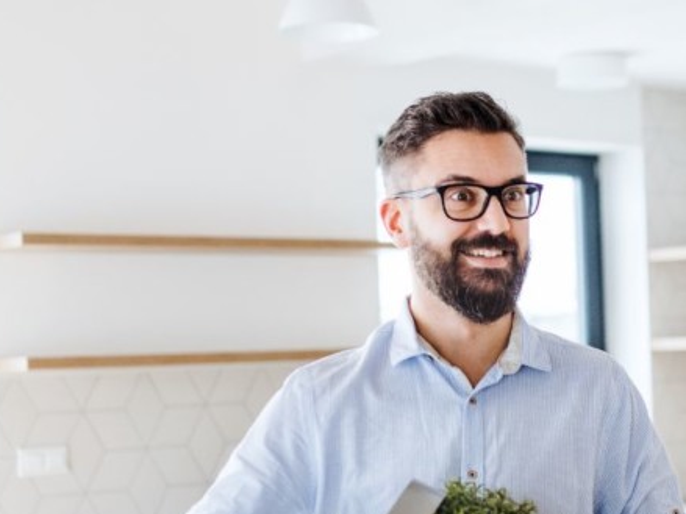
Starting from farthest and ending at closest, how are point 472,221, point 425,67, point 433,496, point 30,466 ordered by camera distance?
1. point 425,67
2. point 30,466
3. point 472,221
4. point 433,496

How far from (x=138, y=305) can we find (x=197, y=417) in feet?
1.23

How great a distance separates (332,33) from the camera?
4.04 m

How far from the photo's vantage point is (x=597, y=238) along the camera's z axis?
614cm

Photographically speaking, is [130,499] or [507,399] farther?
[130,499]

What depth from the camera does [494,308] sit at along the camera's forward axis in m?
1.91

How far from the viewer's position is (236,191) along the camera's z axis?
16.0 feet

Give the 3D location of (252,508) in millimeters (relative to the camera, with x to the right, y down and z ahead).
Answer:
(-108, 301, 1914)

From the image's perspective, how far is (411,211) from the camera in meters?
1.95

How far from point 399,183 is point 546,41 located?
3177 millimetres

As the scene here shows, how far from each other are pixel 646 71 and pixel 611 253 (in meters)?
0.79

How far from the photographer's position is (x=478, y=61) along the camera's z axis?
5.46 m

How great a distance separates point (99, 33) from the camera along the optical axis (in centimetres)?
465

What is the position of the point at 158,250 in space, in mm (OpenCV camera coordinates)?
(-513, -14, 4598)

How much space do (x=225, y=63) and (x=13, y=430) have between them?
4.14ft

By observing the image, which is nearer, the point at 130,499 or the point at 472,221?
the point at 472,221

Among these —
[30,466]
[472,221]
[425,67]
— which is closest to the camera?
[472,221]

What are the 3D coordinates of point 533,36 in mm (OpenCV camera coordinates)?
(588, -678, 4916)

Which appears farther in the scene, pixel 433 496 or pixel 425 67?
pixel 425 67

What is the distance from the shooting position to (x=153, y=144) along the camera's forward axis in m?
4.71

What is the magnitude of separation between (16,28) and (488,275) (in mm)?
2877

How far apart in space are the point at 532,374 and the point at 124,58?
292cm

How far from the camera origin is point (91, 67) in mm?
4628
